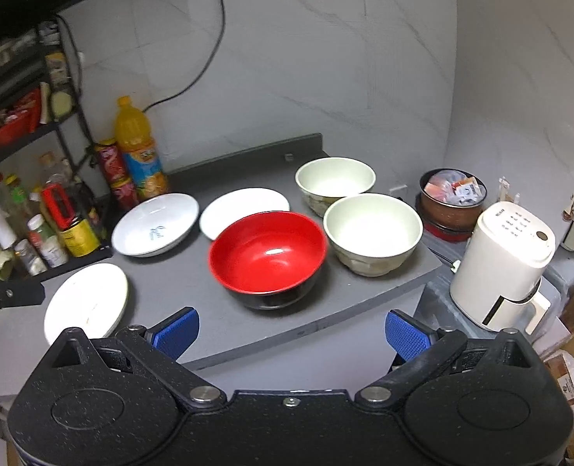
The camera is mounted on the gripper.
(1) how far away is pixel (499,250) from the camera in this shot
Solution: The range from the camera to pixel (499,250) is 447 millimeters.
(2) Tell me how far into the scene pixel (374,14) sits, measured from the camera.
Solution: From the viewpoint of this photo, pixel (374,14) is 574 millimeters away.
(3) What's the z-distance of pixel (360,140) from the camera?
Solution: The scene depth at pixel (360,140) is 811 millimeters.
(4) Find the real distance, not the image one, between pixel (179,5) and pixel (499,250).
Solution: The straight-line distance between pixel (179,5) and pixel (499,250) is 820 millimeters.
(5) Work out how far pixel (143,46) is from the camera's viewpoint.
Solution: The depth of pixel (143,46) is 471 millimeters.
(6) Let me know the depth of pixel (179,5).
Solution: The depth of pixel (179,5) is 442 millimeters.
(7) how far apart pixel (360,140) and pixel (374,14)
Solution: Between pixel (360,140) and pixel (374,14), the distance is 385 millimeters.
(8) What depth would a depth sensor at the camera report for pixel (102,253)?
Solution: Pixel (102,253) appears at a camera distance of 508 millimeters.
